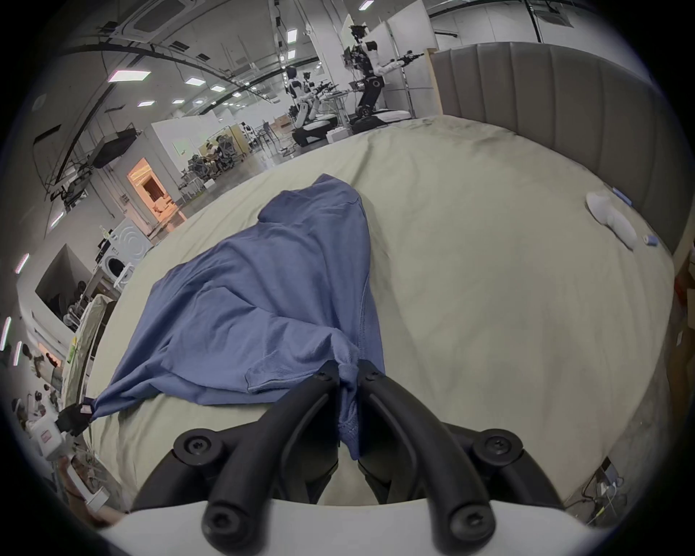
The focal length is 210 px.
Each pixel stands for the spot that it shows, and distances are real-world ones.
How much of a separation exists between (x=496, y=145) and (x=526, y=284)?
1.551 ft

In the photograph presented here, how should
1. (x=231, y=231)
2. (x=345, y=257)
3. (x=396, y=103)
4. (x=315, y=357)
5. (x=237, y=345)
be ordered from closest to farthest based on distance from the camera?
(x=315, y=357) < (x=237, y=345) < (x=345, y=257) < (x=231, y=231) < (x=396, y=103)

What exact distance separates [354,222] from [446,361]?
0.21 m

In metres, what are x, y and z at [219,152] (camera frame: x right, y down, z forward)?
(-3.994, -3.928, 4.841)

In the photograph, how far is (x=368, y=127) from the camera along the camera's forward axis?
1.84m

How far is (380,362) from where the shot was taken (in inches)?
6.36

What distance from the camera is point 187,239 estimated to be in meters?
0.60

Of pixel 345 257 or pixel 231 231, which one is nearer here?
pixel 345 257

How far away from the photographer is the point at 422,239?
0.24 meters

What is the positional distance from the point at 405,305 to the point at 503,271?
11.6cm

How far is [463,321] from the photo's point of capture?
0.16m

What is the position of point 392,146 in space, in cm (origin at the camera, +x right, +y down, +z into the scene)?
(13.5, -40.1, 53.2)

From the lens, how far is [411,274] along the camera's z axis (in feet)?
0.71

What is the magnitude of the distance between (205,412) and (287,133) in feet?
24.37

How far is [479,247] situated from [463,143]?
42.4 centimetres

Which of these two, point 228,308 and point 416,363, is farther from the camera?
point 228,308

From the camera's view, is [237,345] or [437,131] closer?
[237,345]

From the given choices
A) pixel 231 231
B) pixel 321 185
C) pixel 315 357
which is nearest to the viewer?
pixel 315 357

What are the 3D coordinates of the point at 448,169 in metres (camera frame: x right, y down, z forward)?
(0.204, -0.221, 0.347)

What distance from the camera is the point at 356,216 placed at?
0.928 feet

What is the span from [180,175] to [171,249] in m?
6.87

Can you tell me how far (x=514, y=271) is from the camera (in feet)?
0.57

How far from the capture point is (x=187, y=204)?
4.53 meters
